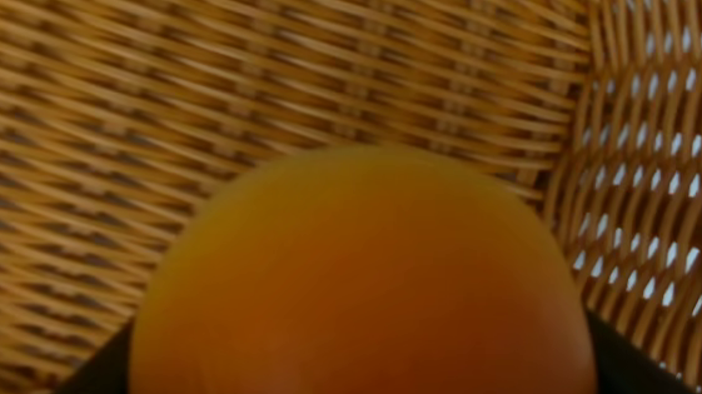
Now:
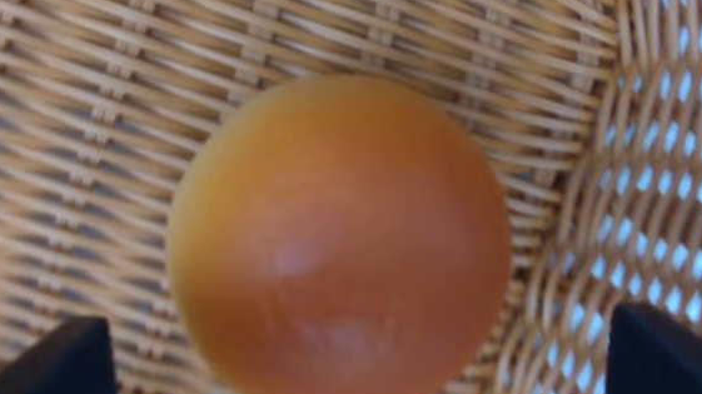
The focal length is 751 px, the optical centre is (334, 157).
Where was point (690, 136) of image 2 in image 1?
[659, 134]
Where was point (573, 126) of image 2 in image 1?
[552, 128]
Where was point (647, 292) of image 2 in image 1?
[624, 281]
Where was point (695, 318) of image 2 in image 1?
[667, 304]
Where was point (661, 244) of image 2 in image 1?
[636, 237]
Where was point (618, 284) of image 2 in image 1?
[598, 275]
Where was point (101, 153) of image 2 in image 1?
[113, 164]
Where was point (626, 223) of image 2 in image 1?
[603, 217]
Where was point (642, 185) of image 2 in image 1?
[617, 182]
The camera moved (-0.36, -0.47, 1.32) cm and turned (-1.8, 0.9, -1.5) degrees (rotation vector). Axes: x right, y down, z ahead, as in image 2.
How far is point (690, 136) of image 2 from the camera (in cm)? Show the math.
Match in image 1: (659, 134)
Lens distortion: small
Corrected for the turn = (659, 134) rotated by (1.8, -0.9, 1.5) degrees = (646, 119)
Disparity in x = 646 - 690 = -44 px
Pixels from centre = 646 - 334 = 312 px
Depth = (focal length * move right - pixels from centre * move ahead) / disparity = (751 * (-0.36) - 312 * 1.32) / (-44) = (-270.36 - 411.84) / (-44) = -682.2 / (-44) = 15.5 cm
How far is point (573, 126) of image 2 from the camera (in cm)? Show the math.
Match in image 1: (552, 128)
Lens distortion: small
Corrected for the turn = (552, 128) rotated by (1.8, -0.9, 1.5) degrees = (541, 110)
Disparity in x = 541 - 573 = -32 px
Pixels from centre = 541 - 334 = 207 px
Depth = (focal length * move right - pixels from centre * move ahead) / disparity = (751 * (-0.36) - 207 * 1.32) / (-32) = (-270.36 - 273.24) / (-32) = -543.6 / (-32) = 17.0 cm
